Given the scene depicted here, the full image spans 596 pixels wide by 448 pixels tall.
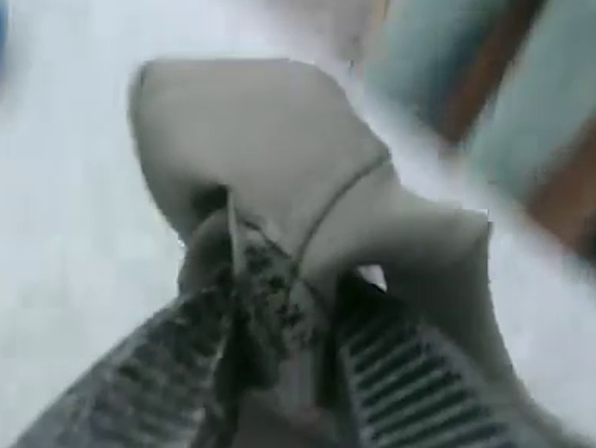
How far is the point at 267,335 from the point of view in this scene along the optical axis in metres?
0.118

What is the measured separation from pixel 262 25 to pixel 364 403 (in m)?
0.417

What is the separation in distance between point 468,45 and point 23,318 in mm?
738

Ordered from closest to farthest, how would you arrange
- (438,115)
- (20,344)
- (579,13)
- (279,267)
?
1. (279,267)
2. (20,344)
3. (579,13)
4. (438,115)

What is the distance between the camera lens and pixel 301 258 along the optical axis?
115 millimetres

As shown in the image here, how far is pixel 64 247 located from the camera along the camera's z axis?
1.202 ft

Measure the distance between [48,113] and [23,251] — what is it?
0.305 feet

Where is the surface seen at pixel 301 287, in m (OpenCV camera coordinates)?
(0.001, 0.010, 0.115)

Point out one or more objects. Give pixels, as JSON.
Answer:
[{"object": "dark olive shirt", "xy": [285, 163]}]

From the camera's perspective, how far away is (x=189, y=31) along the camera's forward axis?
1.530 feet

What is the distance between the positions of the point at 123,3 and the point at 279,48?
0.358 ft

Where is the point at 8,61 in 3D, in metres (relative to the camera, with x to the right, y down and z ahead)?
(-0.175, -0.099, 0.430)

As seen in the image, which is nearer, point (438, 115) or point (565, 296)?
point (565, 296)

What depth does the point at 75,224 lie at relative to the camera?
375 millimetres

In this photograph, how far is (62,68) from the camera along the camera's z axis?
1.421 feet

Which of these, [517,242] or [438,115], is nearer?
[517,242]

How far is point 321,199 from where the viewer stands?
0.386 ft

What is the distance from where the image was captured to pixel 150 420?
92 millimetres
